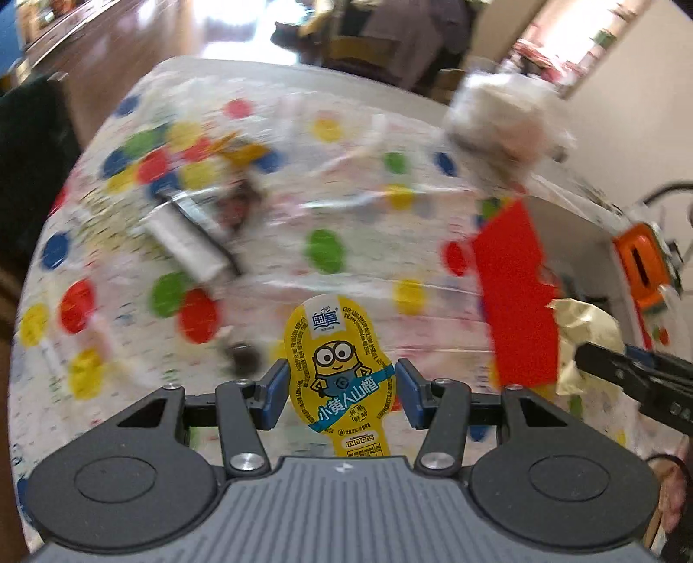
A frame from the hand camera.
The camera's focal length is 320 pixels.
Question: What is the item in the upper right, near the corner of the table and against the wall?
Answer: It looks like a crumpled, whitish translucent plastic bag.

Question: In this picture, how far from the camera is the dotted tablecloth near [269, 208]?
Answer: 0.332 m.

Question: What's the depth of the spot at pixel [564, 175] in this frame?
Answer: 0.654 m.

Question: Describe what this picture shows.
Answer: A dark gripper holds a yellow packet with a cartoon character on it above a cluttered table, with another robotic gripper and an open container at the right.

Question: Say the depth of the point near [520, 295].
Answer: 0.316 m.

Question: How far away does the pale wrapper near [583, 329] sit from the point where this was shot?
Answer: 0.175 m.

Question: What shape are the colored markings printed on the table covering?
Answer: Round dots

